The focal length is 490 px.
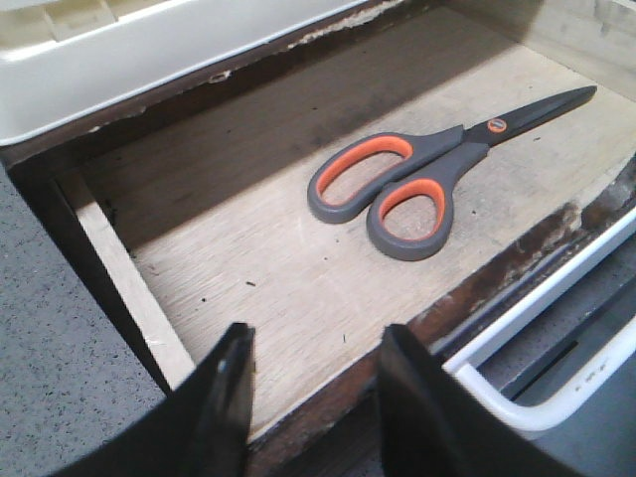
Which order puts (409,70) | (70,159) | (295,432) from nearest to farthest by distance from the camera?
(295,432) → (70,159) → (409,70)

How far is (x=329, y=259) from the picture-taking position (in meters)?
0.24

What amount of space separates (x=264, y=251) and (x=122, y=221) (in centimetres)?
8.1

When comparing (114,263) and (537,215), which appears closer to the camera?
(114,263)

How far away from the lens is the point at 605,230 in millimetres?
181

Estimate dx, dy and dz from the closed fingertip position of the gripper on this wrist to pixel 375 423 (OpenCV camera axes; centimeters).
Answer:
(2.0, 3.7, 5.1)

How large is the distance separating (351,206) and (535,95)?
0.16 metres

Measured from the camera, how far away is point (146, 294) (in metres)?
0.17

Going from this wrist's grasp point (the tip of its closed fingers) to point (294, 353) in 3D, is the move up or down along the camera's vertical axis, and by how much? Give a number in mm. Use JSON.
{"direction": "down", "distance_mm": 25}

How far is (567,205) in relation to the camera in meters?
0.17

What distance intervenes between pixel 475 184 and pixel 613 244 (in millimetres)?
90

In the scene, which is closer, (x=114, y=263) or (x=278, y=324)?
(x=114, y=263)

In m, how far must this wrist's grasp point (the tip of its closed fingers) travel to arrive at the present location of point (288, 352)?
0.10

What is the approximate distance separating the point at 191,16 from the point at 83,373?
26.1 centimetres

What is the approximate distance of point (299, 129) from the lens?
312 mm

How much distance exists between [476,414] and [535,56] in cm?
33.9

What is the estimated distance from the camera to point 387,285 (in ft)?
0.76

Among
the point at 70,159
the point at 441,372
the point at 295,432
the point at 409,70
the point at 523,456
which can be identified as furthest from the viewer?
the point at 409,70

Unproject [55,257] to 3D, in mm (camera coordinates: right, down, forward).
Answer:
(-215, 32, 403)

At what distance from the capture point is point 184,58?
190mm

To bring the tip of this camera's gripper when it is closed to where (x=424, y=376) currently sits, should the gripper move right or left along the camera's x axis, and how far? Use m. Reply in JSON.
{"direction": "right", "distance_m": 0.019}

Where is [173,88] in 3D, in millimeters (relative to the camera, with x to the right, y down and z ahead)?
(-56, -50, 188)

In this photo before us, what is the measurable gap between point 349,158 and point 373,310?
0.10 meters

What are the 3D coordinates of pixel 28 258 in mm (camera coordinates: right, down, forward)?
(-237, 33, 404)

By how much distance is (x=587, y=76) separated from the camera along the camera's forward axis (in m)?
0.33

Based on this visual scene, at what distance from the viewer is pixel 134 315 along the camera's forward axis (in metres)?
0.17

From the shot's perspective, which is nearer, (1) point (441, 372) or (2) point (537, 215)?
(1) point (441, 372)
